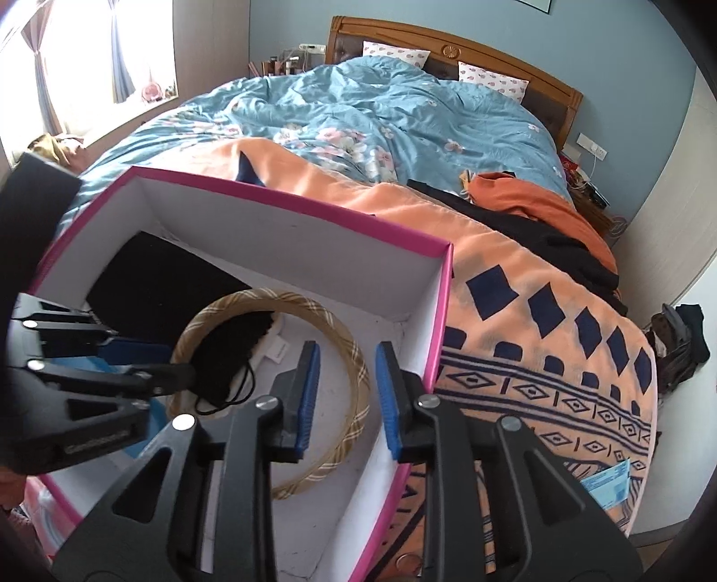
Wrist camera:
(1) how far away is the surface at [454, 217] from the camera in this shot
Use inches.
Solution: 13.3 inches or so.
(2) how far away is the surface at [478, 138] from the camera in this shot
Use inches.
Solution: 33.6 inches or so.
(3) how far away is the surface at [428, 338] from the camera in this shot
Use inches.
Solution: 5.2 inches or so.
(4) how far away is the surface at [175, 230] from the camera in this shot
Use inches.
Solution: 9.5 inches or so.
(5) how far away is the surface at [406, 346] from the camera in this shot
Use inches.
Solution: 7.6 inches or so.
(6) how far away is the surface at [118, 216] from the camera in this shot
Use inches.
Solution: 7.6 inches or so.
